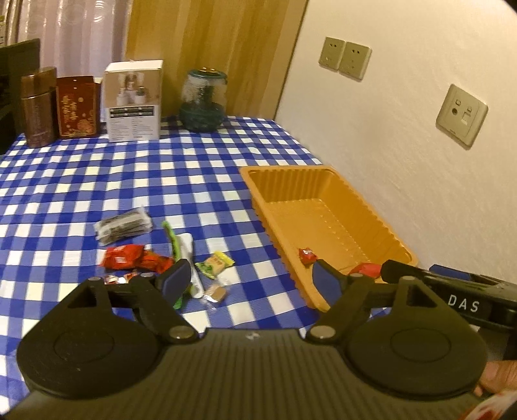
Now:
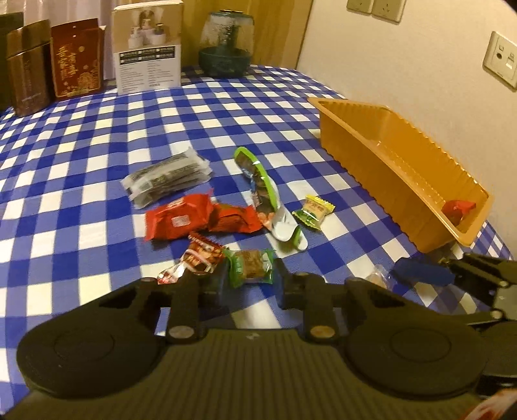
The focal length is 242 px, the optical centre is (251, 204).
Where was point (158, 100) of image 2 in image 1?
[137, 153]
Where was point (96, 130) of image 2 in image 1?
[86, 176]
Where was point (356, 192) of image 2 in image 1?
[266, 250]
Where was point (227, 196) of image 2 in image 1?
[159, 245]
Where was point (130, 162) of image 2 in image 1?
[104, 208]
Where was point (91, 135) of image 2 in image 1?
[81, 180]
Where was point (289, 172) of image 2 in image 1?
[212, 230]
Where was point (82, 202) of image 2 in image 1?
[68, 235]
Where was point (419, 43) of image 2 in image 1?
[377, 101]
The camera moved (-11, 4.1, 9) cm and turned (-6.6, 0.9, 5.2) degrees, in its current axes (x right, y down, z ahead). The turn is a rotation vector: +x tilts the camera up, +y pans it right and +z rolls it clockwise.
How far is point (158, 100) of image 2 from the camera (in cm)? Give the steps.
In image 1: (137, 153)
Lens distortion: too large to triangulate
Depth by eye ≈ 38.6 cm
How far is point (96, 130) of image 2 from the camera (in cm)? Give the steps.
In image 1: (86, 176)
Lens distortion: too large to triangulate
Depth by eye ≈ 29.9 cm
